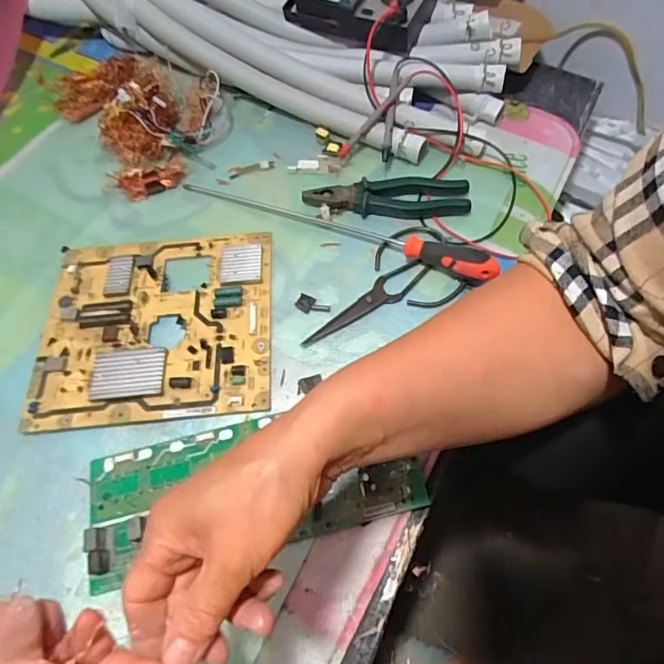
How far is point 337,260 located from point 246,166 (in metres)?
0.187

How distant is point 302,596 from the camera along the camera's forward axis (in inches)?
17.77

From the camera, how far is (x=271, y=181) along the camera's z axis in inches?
24.86

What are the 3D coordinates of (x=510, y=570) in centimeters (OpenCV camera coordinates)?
(23.7, 31.1, 70.3)

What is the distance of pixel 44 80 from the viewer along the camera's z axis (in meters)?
0.669

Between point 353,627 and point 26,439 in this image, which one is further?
point 26,439

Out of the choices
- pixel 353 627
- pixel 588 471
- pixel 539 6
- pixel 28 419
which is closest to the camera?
pixel 588 471

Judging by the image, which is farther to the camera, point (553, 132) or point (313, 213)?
point (553, 132)

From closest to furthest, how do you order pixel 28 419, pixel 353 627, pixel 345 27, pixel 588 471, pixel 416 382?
pixel 416 382 → pixel 588 471 → pixel 353 627 → pixel 28 419 → pixel 345 27

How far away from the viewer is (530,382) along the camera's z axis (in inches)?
11.79

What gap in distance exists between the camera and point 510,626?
0.670 metres

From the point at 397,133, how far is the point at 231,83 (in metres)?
0.235

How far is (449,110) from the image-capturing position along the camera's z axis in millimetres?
680

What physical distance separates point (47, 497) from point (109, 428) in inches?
3.04

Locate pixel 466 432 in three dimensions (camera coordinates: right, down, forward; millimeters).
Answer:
(80, 58, 308)

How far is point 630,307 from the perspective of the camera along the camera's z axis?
0.278 meters

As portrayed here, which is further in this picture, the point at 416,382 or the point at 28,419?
the point at 28,419

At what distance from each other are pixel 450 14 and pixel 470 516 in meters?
0.685

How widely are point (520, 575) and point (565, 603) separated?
0.059 meters

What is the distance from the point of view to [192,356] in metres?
0.534

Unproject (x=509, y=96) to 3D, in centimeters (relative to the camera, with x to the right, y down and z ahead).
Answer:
(25.0, -33.0, 69.0)

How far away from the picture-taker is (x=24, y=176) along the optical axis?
656 millimetres

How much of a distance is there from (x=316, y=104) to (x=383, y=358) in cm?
46.3
